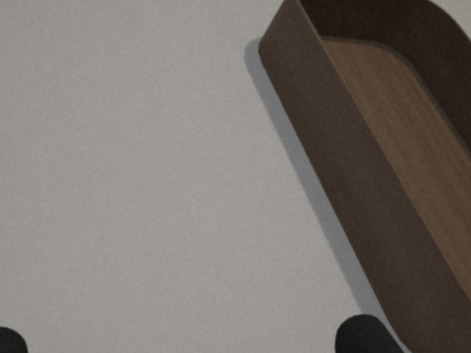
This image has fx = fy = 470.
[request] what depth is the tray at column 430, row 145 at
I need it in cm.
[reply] 32.4 centimetres
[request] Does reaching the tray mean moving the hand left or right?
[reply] Right
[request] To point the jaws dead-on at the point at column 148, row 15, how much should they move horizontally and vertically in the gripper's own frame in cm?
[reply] Left by 1.7 centimetres / up by 8.3 centimetres
